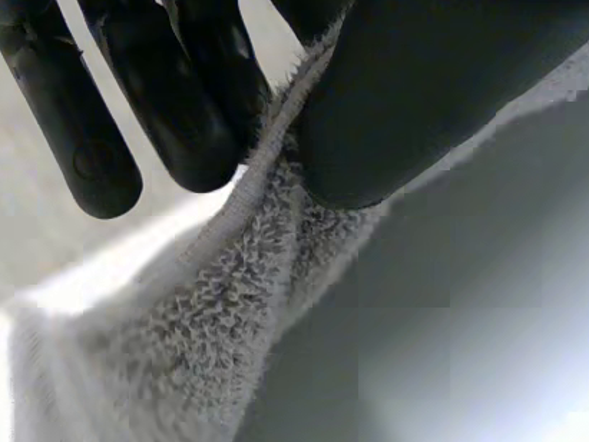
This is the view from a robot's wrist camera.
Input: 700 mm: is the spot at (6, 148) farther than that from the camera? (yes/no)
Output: no
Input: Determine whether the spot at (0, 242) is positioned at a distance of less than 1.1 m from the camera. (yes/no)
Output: yes
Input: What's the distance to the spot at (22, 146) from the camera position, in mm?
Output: 541 mm
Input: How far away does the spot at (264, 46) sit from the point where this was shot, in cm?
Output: 60 cm
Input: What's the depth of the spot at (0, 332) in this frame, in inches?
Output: 23 in
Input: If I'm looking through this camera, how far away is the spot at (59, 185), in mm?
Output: 563 mm
